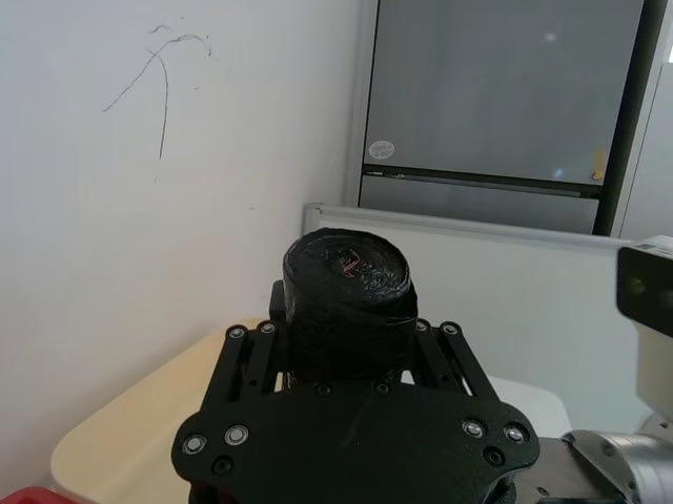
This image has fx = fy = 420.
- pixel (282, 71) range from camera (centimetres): 68.2
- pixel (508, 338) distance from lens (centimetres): 81.3
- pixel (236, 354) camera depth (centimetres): 14.1
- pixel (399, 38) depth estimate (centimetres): 108.4
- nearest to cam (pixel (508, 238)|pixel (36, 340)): pixel (36, 340)
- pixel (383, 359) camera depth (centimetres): 13.8
